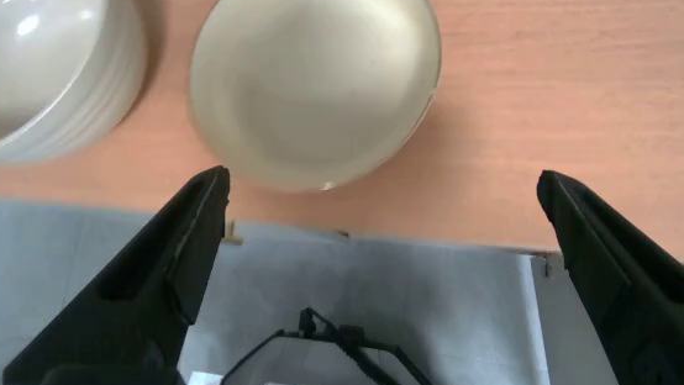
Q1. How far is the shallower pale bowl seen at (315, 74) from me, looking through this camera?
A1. 25.7cm

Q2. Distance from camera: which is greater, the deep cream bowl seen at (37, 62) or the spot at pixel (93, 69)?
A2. the deep cream bowl seen at (37, 62)

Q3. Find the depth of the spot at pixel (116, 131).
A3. 27.8cm

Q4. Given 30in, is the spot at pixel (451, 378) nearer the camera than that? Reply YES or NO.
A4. NO

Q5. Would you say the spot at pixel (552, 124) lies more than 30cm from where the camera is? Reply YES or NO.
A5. NO

